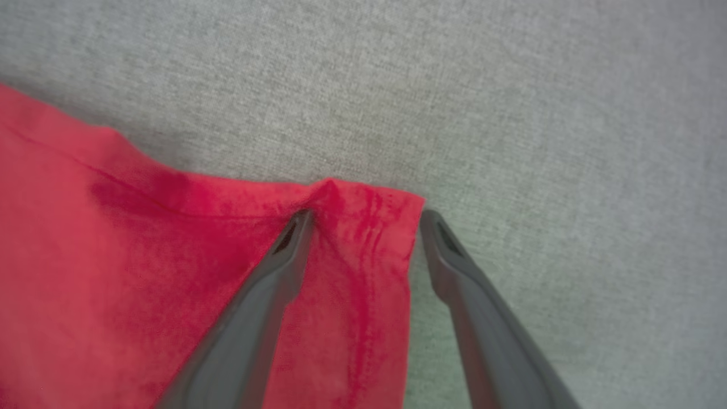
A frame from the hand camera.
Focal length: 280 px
How much distance separates the camera from the surface at [57, 351]? Reply in plain English.
=> Close to 84 millimeters.
How far away from the viewer does the surface at [671, 117] sit? Reply in plain English.
=> The depth is 118 millimeters.
Quick check: how far is the surface at [331, 66] from the surface at [57, 351]? Reply in plain English.
=> About 130 millimeters apart.
is the camera less than 150 millimeters away from the surface at [331, 66]
=> Yes.
Distance from the surface at [158, 369] to the surface at [354, 152]? Reply in plain English.
=> I'd say 97 millimeters.
Would you say the surface at [354, 152] sits under 240 millimeters away from the camera?
=> Yes.
What's the z-distance of the surface at [158, 369] from the camera? Reply in plain English.
=> 88 millimeters, roughly.
Out of the surface at [234, 197] and the surface at [607, 153], which one is the farther away? Reply in plain English.
=> It's the surface at [607, 153].
